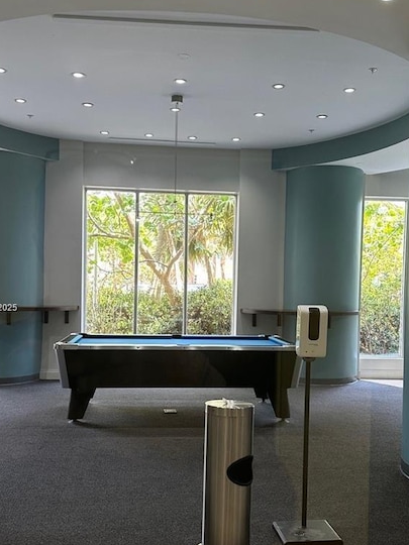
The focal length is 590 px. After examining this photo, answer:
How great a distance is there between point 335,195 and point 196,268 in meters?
1.26

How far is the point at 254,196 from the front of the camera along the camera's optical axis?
4719 mm

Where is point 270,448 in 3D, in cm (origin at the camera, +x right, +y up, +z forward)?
(52, -140, 458)

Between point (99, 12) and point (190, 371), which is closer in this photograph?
point (99, 12)

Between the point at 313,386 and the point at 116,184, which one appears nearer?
the point at 313,386

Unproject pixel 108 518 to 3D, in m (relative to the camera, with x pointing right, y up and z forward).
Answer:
(-0.57, -1.47, 3.44)

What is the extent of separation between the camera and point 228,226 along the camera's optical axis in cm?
473

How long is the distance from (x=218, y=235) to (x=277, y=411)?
61.0 inches

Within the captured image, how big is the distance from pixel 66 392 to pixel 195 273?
9.93 ft

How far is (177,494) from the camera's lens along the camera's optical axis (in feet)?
12.6

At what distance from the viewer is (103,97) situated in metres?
6.39

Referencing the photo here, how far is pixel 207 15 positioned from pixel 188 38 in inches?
14.1

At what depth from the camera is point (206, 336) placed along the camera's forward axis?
222 inches

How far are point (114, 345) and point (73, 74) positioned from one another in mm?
2610

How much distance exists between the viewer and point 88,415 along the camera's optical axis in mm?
5803

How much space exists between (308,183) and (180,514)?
2665mm

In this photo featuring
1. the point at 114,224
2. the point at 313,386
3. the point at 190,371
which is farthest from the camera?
the point at 114,224

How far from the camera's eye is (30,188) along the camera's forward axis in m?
8.18

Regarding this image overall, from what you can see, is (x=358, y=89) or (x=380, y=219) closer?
(x=380, y=219)

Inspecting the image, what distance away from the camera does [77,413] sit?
5.66 meters

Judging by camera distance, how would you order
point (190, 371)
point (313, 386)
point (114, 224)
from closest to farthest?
1. point (313, 386)
2. point (190, 371)
3. point (114, 224)

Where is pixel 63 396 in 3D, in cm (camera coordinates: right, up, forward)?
(-168, -147, 691)

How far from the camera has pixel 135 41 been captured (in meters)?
4.95
